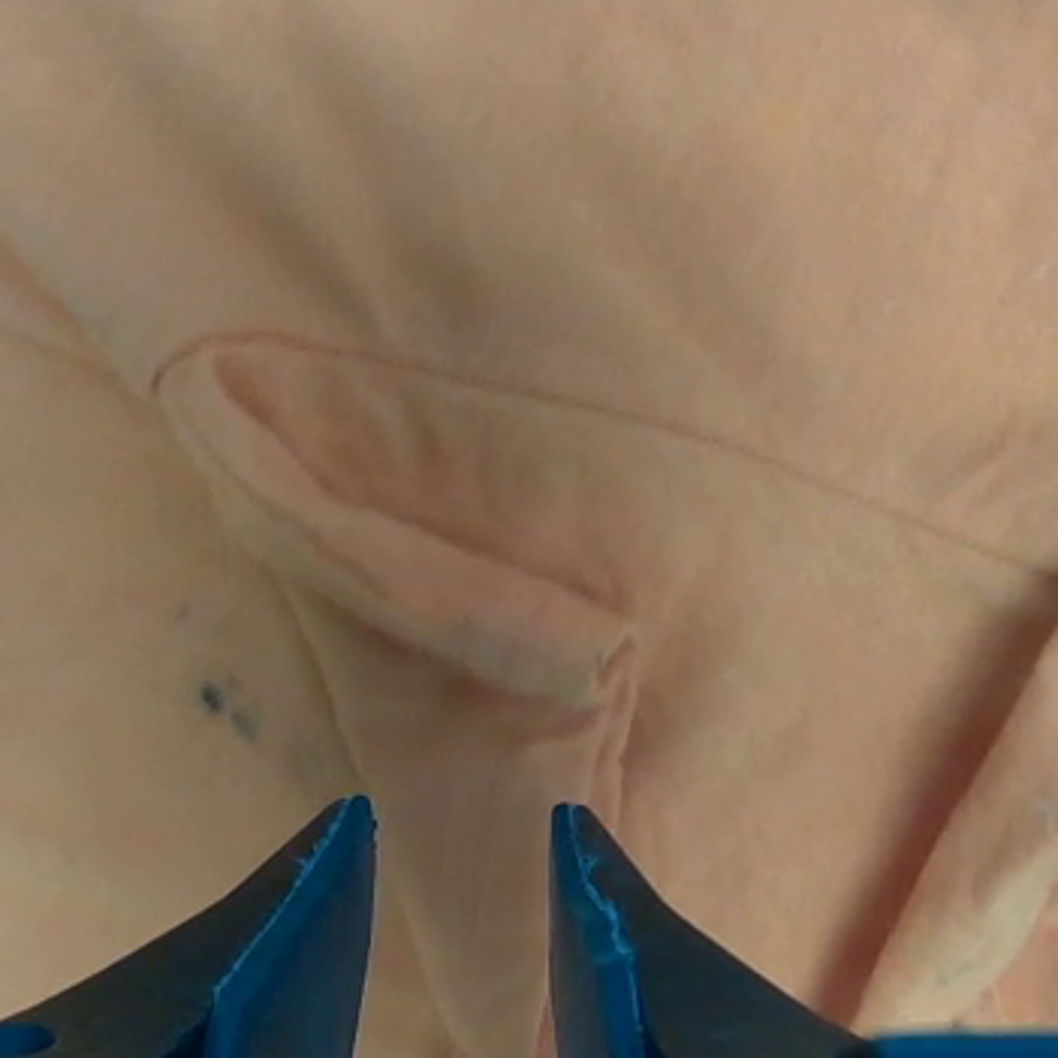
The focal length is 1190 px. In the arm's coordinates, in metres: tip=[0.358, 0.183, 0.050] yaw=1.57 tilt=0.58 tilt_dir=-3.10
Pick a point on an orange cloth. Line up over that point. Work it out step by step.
Orange cloth: at (851, 426)
Spot straight below the gripper: (467, 773)
Error right in the picture ≈ 0.053 m
Error up in the picture ≈ 0.048 m
Picture right, in the arm's axes = (cos(yaw), sin(yaw)) = (cos(1.57), sin(1.57)) = (0.001, 1.000)
Picture up, in the arm's axes = (-sin(yaw), cos(yaw)) = (-1.000, 0.001)
Move = error right × picture right + error up × picture up = 0.053 × (0.001, 1.000) + 0.048 × (-1.000, 0.001) = (-0.048, 0.053) m
Goal = tip + move = (0.358, 0.183) + (-0.048, 0.053) = (0.310, 0.236) m
Distance to move = √((-0.048)² + 0.053²) = 0.072 m
Lined up already (within 0.02 m)? 0.072 ≥ 0.02, so no
